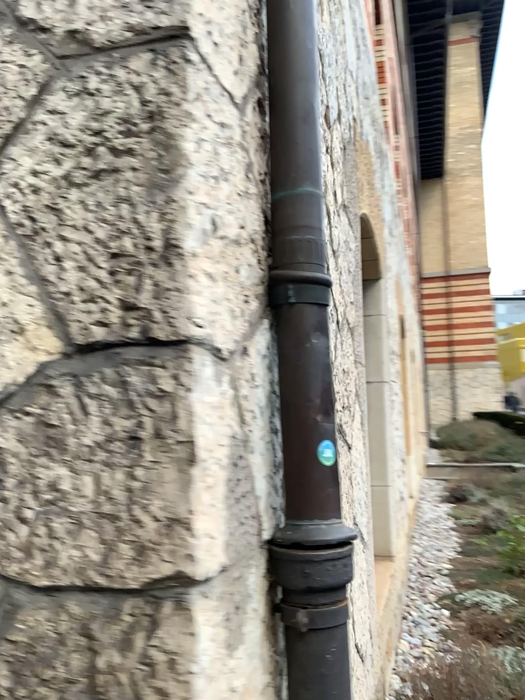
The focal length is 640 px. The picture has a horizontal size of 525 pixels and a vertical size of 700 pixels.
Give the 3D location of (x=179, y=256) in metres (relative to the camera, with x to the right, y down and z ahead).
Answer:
(-0.11, -0.13, 0.86)

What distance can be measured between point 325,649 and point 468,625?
1.81 meters

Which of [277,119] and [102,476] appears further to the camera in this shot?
[277,119]

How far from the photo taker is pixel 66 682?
2.71 ft

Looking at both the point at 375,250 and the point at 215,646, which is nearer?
the point at 215,646

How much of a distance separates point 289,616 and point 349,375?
5.15 ft

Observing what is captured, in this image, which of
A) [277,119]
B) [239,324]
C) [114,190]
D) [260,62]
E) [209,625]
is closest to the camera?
[209,625]

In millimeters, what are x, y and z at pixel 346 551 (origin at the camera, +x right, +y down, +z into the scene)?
(140, 335, 1058)

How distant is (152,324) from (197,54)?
39 centimetres

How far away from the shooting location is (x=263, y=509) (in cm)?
106

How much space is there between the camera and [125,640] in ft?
2.67

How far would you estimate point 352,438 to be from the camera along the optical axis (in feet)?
8.12

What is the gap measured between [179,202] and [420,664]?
2.18 m

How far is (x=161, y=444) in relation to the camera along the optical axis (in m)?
0.83

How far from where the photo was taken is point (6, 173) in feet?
3.05

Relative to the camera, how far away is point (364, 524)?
2570mm

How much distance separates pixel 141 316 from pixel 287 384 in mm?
368

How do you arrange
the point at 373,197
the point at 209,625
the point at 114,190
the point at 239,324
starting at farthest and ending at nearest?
the point at 373,197 → the point at 239,324 → the point at 114,190 → the point at 209,625

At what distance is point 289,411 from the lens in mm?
1130

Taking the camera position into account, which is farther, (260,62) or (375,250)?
(375,250)

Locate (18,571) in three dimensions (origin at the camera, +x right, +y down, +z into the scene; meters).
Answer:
(-0.33, 0.30, 0.86)

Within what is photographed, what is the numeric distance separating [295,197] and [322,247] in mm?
104

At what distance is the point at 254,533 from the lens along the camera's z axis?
40.5 inches
